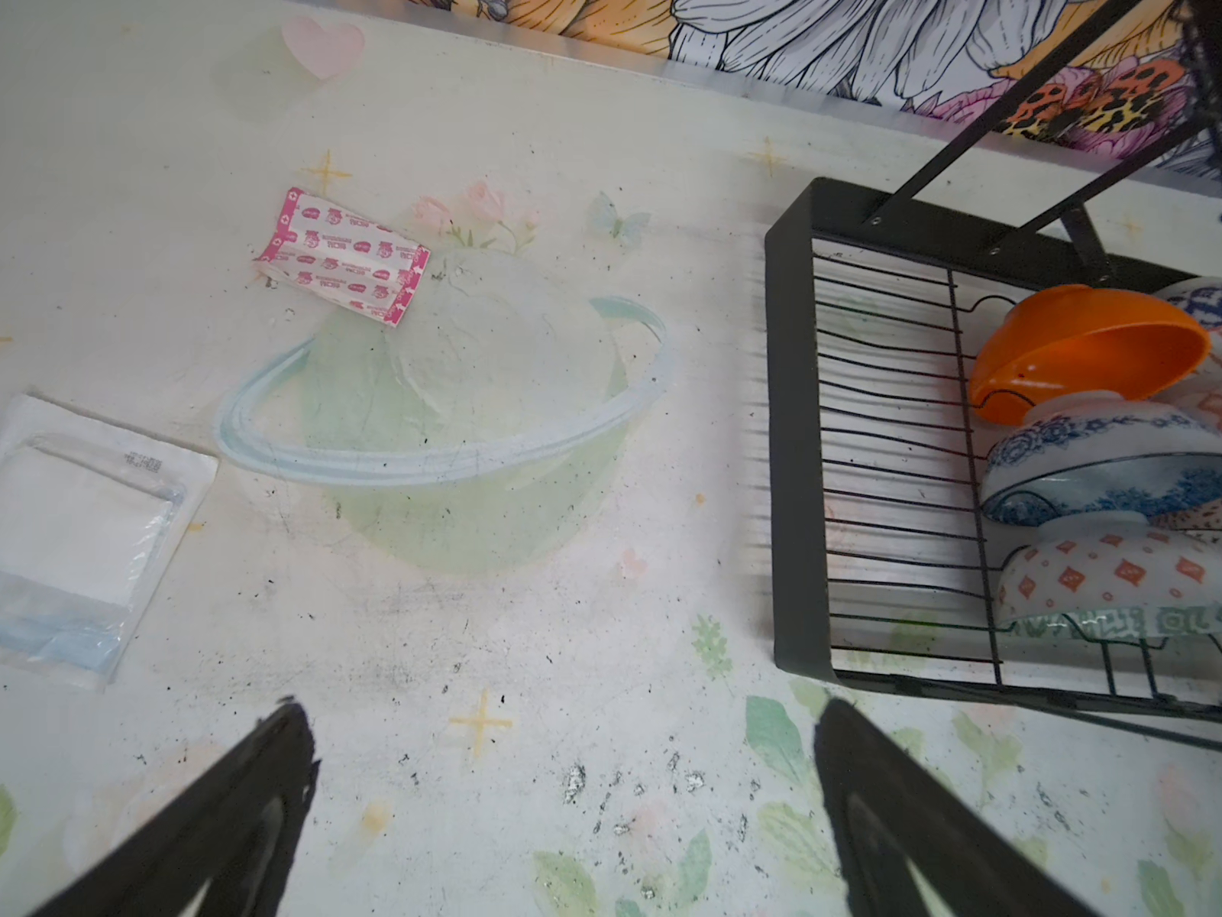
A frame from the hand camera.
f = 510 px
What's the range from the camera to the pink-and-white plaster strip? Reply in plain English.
In this image, the depth of the pink-and-white plaster strip is roughly 0.318 metres.

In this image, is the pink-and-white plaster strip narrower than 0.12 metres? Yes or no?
Yes

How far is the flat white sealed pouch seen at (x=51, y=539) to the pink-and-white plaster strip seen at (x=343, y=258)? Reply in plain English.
The vector from the flat white sealed pouch to the pink-and-white plaster strip has a length of 0.201 metres.

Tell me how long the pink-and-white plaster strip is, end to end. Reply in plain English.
Judging from the image, the pink-and-white plaster strip is about 0.090 metres long.

